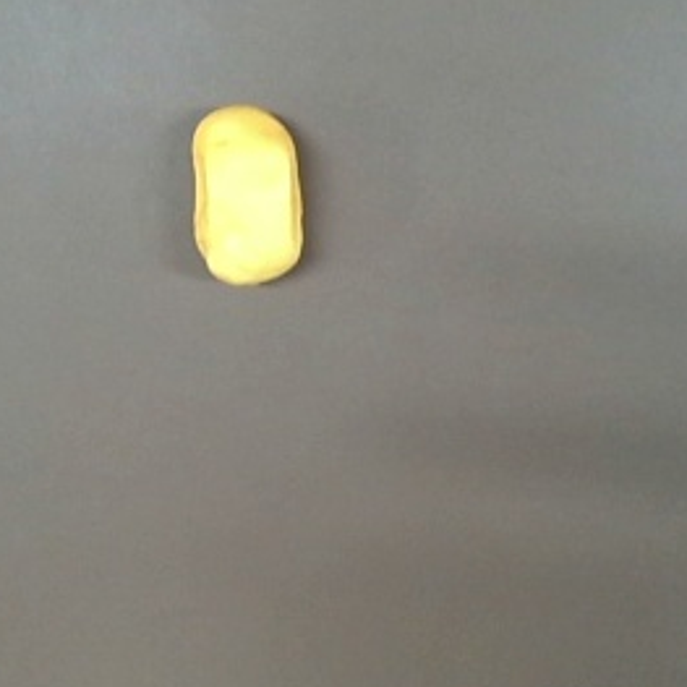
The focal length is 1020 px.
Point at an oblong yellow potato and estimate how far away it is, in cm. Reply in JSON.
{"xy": [244, 158], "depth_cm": 50.0}
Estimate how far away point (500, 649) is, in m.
0.612
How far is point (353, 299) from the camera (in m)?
0.569
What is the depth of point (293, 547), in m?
0.601
